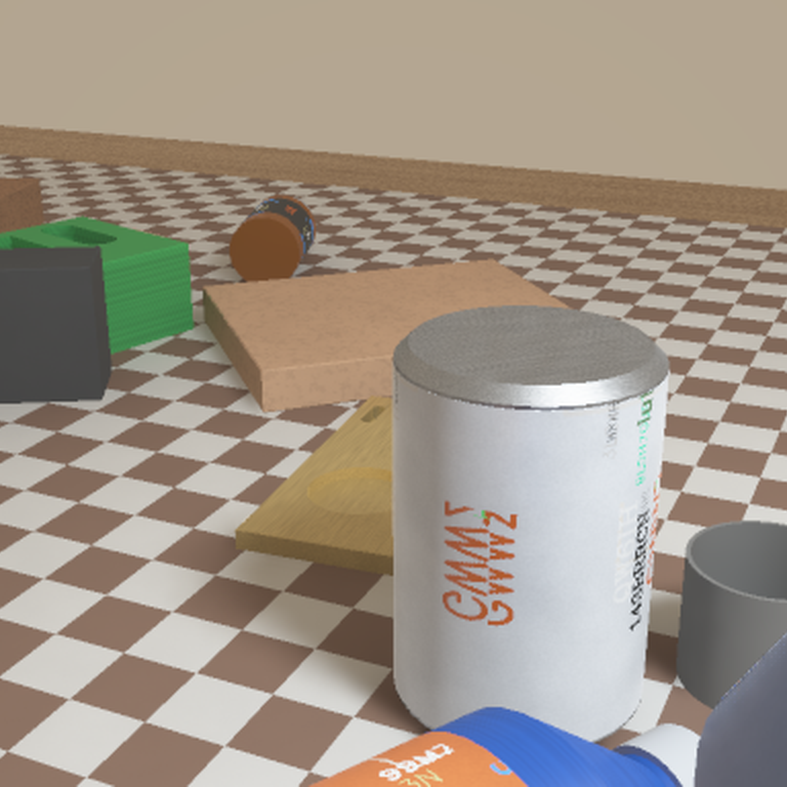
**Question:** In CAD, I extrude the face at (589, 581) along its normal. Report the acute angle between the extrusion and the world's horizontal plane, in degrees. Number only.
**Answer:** 0

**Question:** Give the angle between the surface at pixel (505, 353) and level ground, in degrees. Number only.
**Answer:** 0

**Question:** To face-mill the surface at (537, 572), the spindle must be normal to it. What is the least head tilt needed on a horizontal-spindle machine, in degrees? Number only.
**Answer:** 0

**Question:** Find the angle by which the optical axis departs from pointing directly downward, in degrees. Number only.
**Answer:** 69

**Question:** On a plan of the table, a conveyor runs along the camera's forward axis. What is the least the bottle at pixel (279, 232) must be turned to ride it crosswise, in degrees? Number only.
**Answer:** 84

